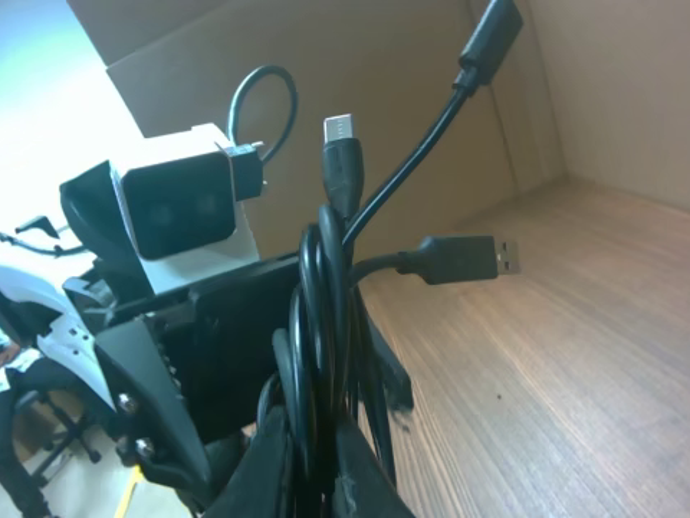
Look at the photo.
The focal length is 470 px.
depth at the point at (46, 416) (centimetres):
244.9
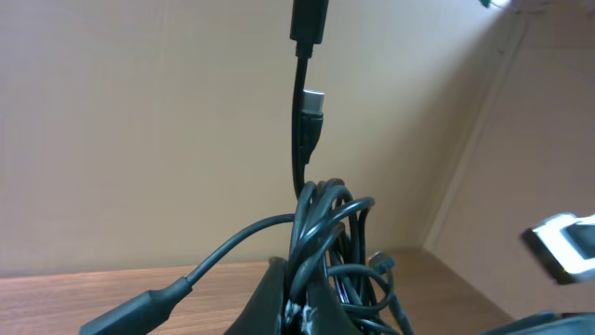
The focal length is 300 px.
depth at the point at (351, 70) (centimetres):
68.1
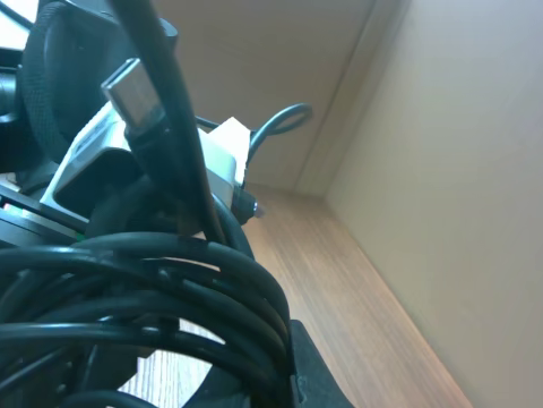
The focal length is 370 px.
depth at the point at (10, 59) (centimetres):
21.6
